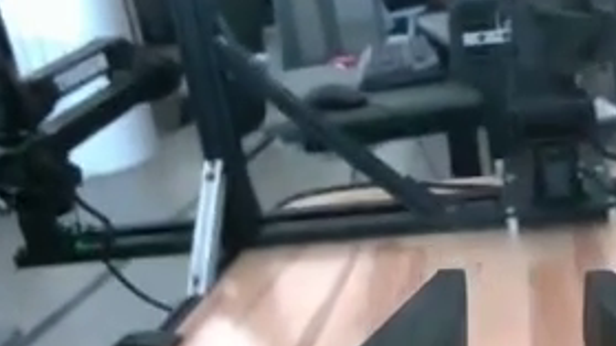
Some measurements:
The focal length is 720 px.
the spot at pixel 389,287/the spot at pixel 40,128 farther from lens: the spot at pixel 40,128
the spot at pixel 177,16/the spot at pixel 438,67 farther from lens: the spot at pixel 438,67
the spot at pixel 40,236/the spot at pixel 440,128 farther from lens: the spot at pixel 440,128
measured depth of the spot at pixel 400,225: 78.4 cm
spatial distance the spot at pixel 400,225 to the spot at pixel 438,67: 53.5 cm
